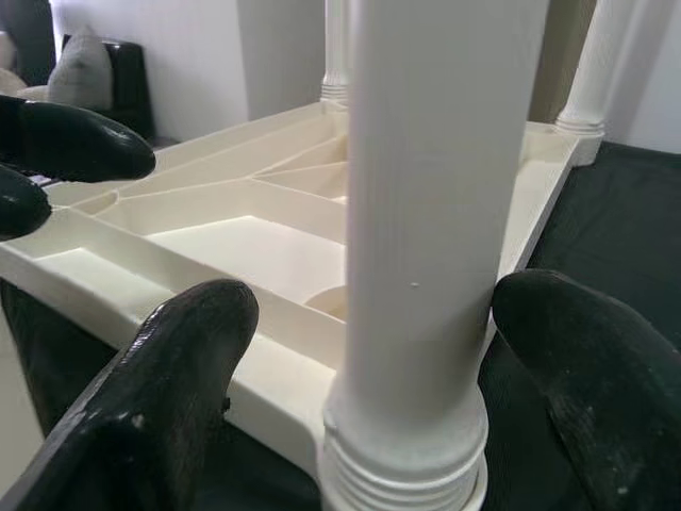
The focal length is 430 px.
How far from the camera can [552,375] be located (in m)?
0.075

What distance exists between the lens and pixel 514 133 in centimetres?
7.6

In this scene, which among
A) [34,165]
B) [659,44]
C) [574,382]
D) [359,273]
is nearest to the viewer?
[574,382]

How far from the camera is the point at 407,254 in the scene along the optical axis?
0.273ft

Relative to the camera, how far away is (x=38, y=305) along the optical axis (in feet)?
0.808

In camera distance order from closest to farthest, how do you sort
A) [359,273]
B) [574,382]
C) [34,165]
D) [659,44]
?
[574,382]
[359,273]
[34,165]
[659,44]

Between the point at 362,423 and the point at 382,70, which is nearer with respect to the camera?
the point at 382,70

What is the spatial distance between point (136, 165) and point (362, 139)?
0.120 m

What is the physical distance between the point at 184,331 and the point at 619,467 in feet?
0.231

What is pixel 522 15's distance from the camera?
0.221 ft

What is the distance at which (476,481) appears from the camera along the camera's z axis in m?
0.112

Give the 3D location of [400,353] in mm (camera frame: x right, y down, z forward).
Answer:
(13, 22, 92)

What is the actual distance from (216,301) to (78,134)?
11.9 centimetres

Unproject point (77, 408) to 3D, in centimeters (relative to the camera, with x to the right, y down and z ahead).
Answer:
(-3.6, 2.2, 5.8)

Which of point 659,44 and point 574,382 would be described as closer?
point 574,382

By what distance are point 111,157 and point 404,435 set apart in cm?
14.5

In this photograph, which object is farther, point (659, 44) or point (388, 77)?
point (659, 44)

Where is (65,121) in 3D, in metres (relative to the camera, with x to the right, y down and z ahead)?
(-0.104, -0.049, 0.157)

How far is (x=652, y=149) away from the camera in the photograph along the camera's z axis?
492 mm

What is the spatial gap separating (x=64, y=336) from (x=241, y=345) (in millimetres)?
197

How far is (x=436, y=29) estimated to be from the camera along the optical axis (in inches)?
2.72

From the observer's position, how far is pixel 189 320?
0.074 meters

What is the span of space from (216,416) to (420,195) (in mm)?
54
